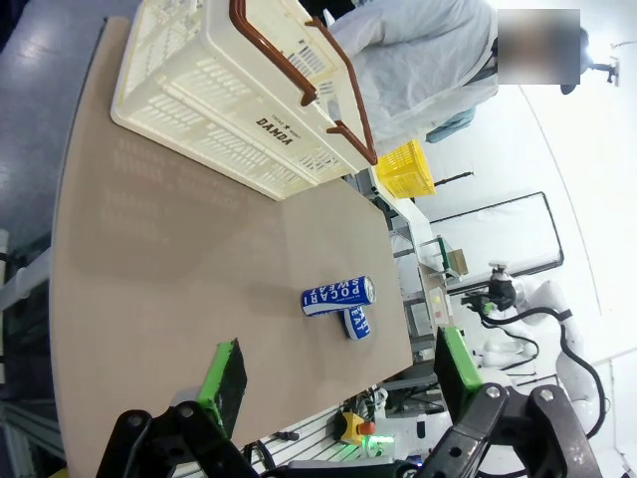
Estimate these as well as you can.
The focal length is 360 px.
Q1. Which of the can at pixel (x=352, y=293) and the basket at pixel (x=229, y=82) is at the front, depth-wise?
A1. The basket is the nearer one.

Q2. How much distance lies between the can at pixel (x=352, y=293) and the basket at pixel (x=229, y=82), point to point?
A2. Just about 39.9 centimeters.

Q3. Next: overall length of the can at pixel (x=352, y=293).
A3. Approximately 13.7 centimeters.

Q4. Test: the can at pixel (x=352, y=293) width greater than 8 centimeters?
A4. No

